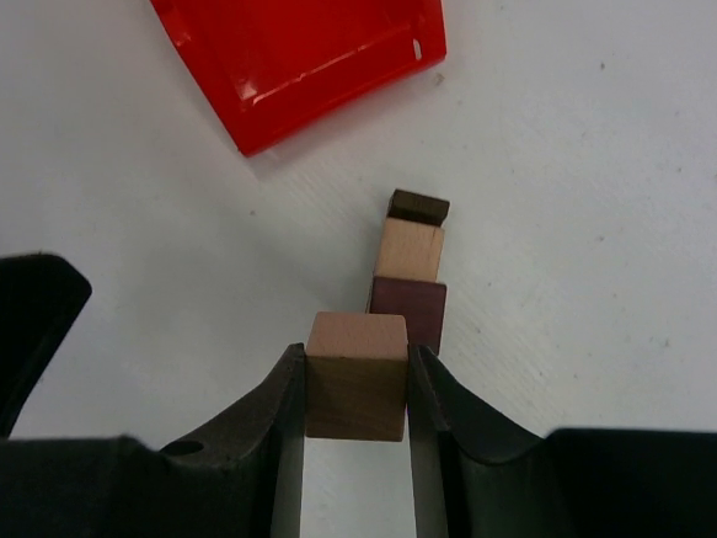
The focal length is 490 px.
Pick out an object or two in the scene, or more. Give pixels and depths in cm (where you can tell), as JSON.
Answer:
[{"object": "light tan cube", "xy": [357, 377], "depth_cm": 12.9}, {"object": "dark reddish cube", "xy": [410, 310]}]

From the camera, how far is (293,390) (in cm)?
10.4

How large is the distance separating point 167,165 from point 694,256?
297mm

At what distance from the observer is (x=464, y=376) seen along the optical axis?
272 mm

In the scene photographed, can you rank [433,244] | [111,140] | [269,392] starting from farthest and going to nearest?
[111,140]
[433,244]
[269,392]

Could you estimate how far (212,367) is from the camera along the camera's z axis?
0.264m

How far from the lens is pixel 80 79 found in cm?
26.1

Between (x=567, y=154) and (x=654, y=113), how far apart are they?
5.5cm

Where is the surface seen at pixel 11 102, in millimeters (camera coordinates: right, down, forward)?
(-184, -88, 260)

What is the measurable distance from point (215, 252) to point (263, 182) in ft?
0.151

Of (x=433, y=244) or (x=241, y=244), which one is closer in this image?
(x=433, y=244)

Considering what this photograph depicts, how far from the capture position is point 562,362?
272mm

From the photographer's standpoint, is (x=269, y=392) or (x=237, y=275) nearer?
(x=269, y=392)

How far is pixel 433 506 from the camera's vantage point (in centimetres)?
7.7

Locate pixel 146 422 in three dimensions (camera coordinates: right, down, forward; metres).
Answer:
(-0.116, 0.084, 0.263)

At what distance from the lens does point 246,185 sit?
0.263 m

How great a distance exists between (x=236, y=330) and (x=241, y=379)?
0.089ft

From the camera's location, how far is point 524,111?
0.874 feet
